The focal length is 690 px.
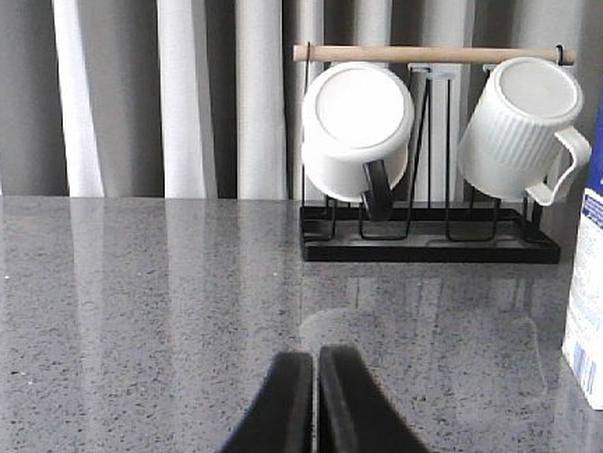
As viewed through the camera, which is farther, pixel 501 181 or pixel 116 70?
pixel 116 70

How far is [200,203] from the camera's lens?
756 millimetres

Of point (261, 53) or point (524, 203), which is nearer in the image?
point (524, 203)

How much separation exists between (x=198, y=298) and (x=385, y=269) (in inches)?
6.34

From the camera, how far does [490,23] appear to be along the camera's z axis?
2.418 feet

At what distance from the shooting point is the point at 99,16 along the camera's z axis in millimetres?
735

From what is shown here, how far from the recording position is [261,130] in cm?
77.3

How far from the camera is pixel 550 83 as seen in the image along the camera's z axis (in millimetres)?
544

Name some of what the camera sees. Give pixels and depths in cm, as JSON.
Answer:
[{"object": "rack", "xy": [429, 218], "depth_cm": 70.2}]

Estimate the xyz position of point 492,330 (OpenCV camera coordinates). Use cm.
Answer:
(13.0, 7.1, 46.4)

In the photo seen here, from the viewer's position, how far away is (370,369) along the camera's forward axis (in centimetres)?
40.9

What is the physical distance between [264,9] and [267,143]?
0.144 metres

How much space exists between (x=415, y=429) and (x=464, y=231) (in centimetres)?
33.9

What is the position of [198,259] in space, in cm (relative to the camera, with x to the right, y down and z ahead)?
(-8.7, 2.8, 59.1)

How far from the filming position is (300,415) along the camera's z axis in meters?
0.090

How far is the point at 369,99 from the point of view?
1.742ft

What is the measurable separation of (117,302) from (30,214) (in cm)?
25.7

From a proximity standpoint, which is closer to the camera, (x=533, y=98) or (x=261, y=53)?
(x=533, y=98)
